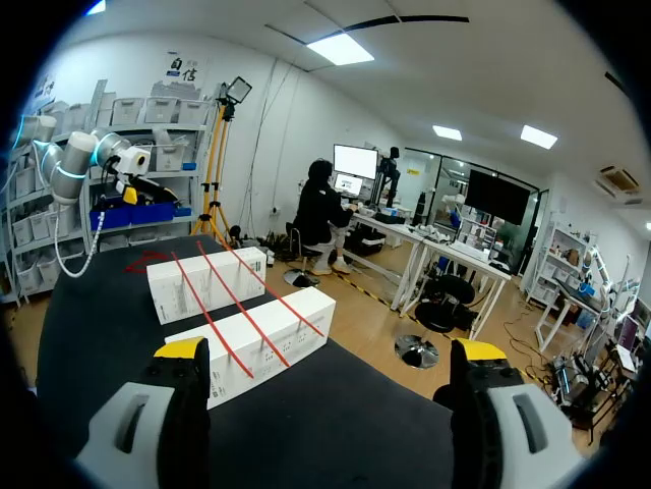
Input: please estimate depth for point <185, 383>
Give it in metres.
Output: roughly 0.06m
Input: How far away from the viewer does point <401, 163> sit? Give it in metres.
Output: roughly 5.55m
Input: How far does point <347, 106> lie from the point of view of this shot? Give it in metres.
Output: roughly 3.34m
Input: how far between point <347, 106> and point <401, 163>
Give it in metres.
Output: roughly 2.80m
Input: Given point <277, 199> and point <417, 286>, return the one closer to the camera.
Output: point <417, 286>
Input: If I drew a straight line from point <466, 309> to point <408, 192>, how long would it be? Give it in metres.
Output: roughly 4.34m
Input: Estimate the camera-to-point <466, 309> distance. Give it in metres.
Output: roughly 1.96m
